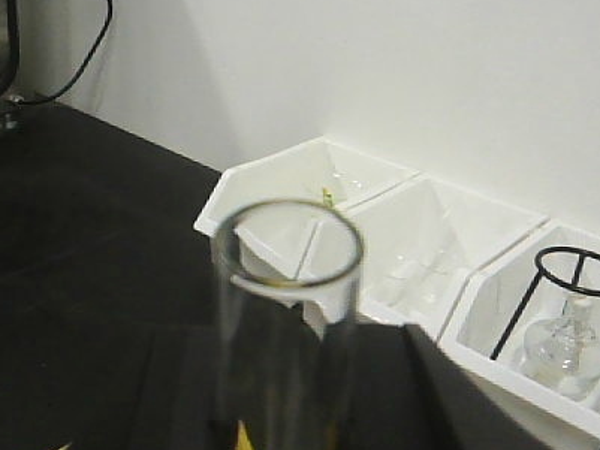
- Please report the distance between the lens and the surface at (29, 0). A rough figure will do. Reply in plain English.
- It's about 129cm away.
- Please tell me the depth of the surface at (533, 230) as seen from the camera. A rough figure will do. Reply in plain English.
- Estimated at 78cm.
- The surface at (380, 187) and the surface at (292, 257): which is further from the camera? Reply in plain English.
- The surface at (380, 187), by depth.
- Depth to the surface at (138, 283), please. A rough figure will do. Reply in plain English.
- 82cm from the camera.
- distance camera the surface at (510, 373)
A rough figure will do. Reply in plain English.
- Depth: 64cm.
